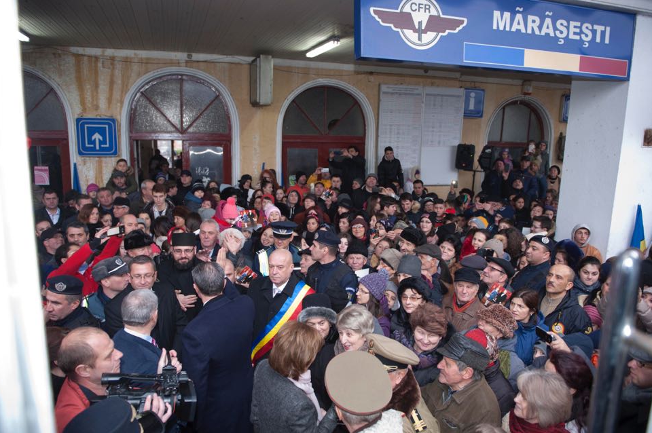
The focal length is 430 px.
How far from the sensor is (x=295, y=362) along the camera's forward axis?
2.33 meters

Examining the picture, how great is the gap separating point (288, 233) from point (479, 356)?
8.58 feet

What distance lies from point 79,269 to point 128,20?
14.1 ft

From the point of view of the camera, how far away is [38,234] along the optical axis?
16.9 ft

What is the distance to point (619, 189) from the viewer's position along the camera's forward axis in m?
5.01

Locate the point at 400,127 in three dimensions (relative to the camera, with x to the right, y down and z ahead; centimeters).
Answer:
(192, -230, 1122)

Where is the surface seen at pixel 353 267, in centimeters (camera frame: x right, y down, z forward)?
(28, 52, 440)

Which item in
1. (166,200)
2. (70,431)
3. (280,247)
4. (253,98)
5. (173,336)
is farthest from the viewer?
(253,98)

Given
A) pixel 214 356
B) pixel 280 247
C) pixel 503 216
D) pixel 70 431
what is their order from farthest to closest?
pixel 503 216, pixel 280 247, pixel 214 356, pixel 70 431

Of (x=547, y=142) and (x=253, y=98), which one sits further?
(x=547, y=142)

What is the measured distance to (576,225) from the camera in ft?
17.7

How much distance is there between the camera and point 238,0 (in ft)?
18.3

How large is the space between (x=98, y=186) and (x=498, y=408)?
8.55 m

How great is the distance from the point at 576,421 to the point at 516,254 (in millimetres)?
3193

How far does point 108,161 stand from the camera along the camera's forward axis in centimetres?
890

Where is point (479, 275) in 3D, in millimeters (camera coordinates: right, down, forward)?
(1366, 530, 3898)

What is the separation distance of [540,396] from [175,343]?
2441 mm

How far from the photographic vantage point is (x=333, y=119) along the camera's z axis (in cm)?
1076

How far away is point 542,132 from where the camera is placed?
13.2m

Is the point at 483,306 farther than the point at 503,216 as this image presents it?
No

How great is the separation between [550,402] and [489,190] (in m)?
8.99

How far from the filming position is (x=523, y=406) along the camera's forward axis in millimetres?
2206

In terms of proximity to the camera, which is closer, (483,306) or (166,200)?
(483,306)
